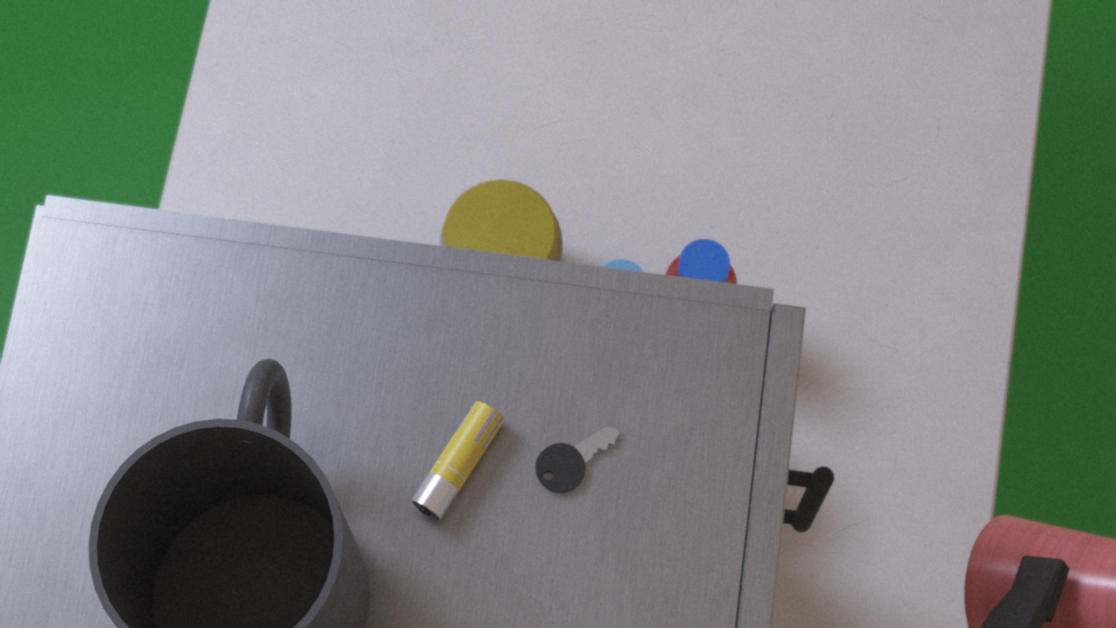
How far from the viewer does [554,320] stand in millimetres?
909

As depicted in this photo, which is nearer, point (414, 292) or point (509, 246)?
point (414, 292)

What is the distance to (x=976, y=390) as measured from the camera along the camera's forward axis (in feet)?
4.474

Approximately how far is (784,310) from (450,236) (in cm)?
41.3

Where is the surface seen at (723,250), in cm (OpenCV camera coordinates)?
(9.7, -3.7, 126.1)

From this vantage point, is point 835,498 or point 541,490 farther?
point 835,498

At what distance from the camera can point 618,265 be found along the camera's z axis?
50.05 inches

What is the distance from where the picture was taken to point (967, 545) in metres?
1.333

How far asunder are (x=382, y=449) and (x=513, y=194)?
42.6 cm

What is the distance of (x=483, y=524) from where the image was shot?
0.882 m

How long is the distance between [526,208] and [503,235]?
0.022 metres

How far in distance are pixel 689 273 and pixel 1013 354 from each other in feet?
3.681

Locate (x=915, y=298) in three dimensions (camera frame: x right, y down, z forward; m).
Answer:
(0.231, -0.010, 1.383)

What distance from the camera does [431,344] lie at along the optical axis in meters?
0.906

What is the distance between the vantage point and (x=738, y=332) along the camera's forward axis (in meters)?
0.907

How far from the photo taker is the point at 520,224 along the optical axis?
129.0 centimetres

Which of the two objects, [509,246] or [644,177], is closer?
[509,246]
